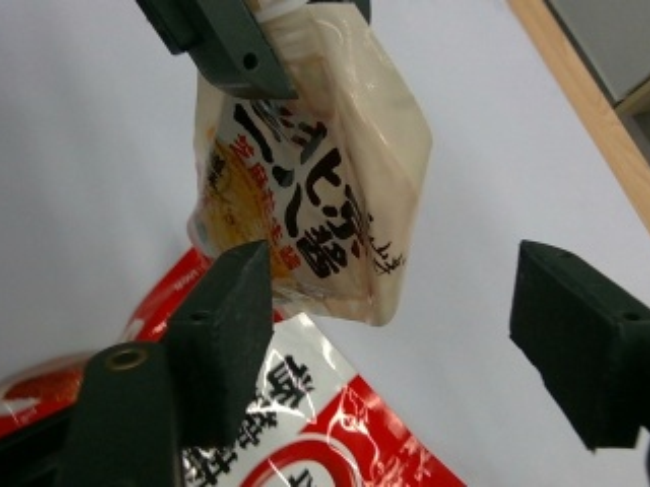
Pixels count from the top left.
Please tell me the depth of pixel 561,345 as seen from the camera. Use centimeters. Answer in a sentence.

From where the picture was taken, pixel 561,345 is about 7.8 cm away.

Please tell me the depth of pixel 153,258 as seen from the camera. Use centimeters. Answer in a sentence.

From where the picture was taken, pixel 153,258 is about 26.8 cm away.

Please tell me the depth of pixel 61,102 as seen from the camera. Use centimeters. Answer in a sentence.

From where the picture was taken, pixel 61,102 is about 29.2 cm away.

Please tell me the depth of pixel 15,238 as seen from the camera. Use centimeters. Answer in a sentence.

From where the picture was taken, pixel 15,238 is about 25.6 cm away.

Please tell me the depth of pixel 82,110 as seen from the camera. Use centimeters. Answer in a sentence.

From where the picture was taken, pixel 82,110 is about 29.4 cm away.

Please tell me the depth of pixel 234,161 as seen from the camera. Use centimeters. Answer in a sentence.

From where the picture was taken, pixel 234,161 is about 13.8 cm away.

Depth of pixel 70,268 from the viewer? Use centimeters. Tell me briefly.

The scene depth at pixel 70,268 is 25.6 cm.

I need the actual distance from pixel 70,268 to pixel 153,258, not the on-screen one. Use centimeters. Tell me briefly.

The distance of pixel 70,268 from pixel 153,258 is about 4.3 cm.

